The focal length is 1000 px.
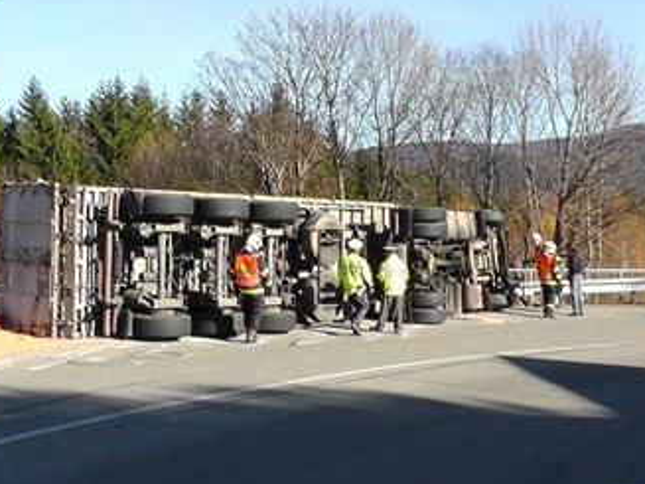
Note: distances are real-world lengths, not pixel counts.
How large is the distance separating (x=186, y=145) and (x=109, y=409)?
45.6 m

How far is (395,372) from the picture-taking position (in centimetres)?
1297

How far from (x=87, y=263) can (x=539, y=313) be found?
12.2 metres

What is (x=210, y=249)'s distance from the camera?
17.6 metres

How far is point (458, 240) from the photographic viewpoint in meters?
22.8

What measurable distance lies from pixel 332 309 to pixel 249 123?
2993cm

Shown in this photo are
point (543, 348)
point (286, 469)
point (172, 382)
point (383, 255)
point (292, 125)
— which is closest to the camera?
point (286, 469)

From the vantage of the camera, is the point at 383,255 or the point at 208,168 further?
the point at 208,168

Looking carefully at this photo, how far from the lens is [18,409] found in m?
9.72

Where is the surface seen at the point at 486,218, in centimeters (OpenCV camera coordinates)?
(381, -55, 2361)

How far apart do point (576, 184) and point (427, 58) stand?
10229 mm

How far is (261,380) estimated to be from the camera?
11924 millimetres

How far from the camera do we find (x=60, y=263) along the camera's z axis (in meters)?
16.1

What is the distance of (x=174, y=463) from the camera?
7.50m

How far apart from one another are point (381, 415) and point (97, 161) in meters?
59.3

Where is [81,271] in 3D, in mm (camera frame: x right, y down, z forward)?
(-3944, 484, 16256)

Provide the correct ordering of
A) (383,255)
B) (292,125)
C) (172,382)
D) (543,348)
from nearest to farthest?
(172,382), (543,348), (383,255), (292,125)

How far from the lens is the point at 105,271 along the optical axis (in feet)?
53.7

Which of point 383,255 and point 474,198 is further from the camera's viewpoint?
point 474,198

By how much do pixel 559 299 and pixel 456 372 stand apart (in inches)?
603

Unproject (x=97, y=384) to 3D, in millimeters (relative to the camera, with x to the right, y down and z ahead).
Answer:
(-2596, 1639, 11419)

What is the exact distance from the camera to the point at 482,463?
7.93m

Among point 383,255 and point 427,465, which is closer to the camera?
point 427,465
